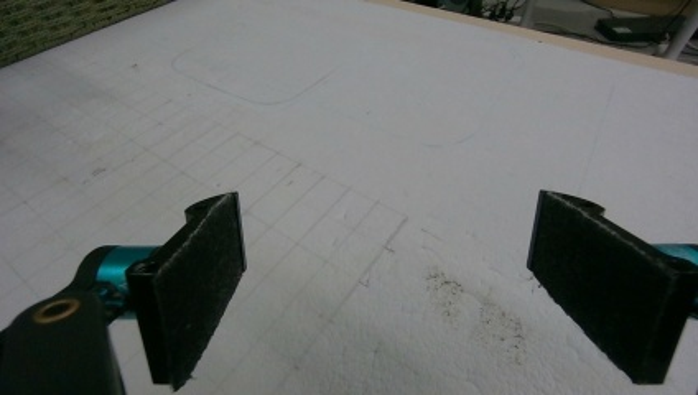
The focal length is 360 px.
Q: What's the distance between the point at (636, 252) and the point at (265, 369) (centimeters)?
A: 13.4 centimeters
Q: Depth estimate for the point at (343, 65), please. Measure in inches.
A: 12.5 inches
